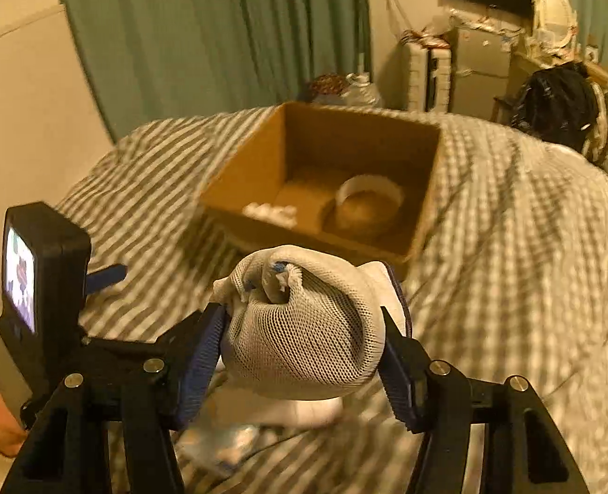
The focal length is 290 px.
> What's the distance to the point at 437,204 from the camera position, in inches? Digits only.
14
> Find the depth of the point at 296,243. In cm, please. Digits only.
26
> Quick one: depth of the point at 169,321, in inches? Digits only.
11
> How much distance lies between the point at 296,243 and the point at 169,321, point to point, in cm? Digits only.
17
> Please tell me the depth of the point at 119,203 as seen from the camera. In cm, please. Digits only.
33
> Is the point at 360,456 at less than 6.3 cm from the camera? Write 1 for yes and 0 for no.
0
